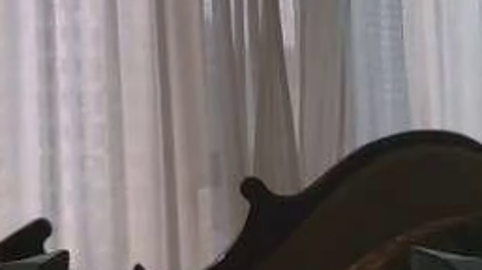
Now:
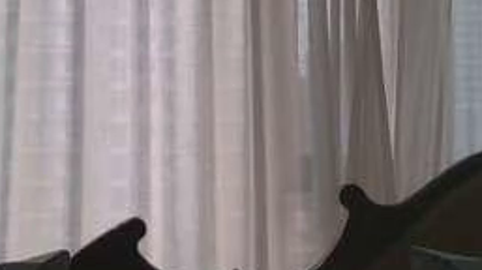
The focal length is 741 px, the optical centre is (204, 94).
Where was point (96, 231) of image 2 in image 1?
[4, 234]
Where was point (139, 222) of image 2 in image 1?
[46, 222]
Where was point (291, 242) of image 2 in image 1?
[203, 237]
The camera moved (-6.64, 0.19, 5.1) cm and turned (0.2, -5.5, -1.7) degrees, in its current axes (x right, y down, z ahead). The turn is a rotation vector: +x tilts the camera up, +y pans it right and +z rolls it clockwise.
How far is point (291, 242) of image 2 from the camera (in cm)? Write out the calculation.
In image 1: (203, 237)
Lens distortion: small
Corrected for the turn = (203, 237) rotated by (-0.2, 5.5, 1.7) degrees = (270, 241)
Shift in x = 270 − 291 = -21 px
Pixels from centre = 270 − 204 = 66 px
Depth = (focal length × move right − pixels from centre × move ahead) / shift = (741 × (-6.64) − 66 × 5.1) / (-21) = (-4920.24 − 336.6) / (-21) = -5256.84 / (-21) = 250.3 cm
